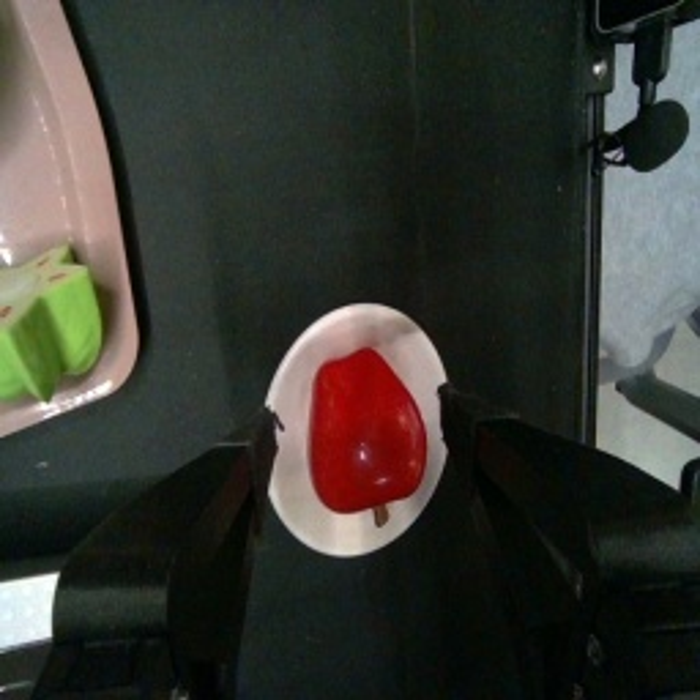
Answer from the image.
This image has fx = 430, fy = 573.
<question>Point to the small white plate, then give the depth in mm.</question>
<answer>x=411, y=343, 211 millimetres</answer>
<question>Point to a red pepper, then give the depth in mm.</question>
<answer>x=365, y=427, 172 millimetres</answer>
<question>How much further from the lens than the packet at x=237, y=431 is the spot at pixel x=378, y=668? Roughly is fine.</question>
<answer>I don't see any packet in this image.</answer>
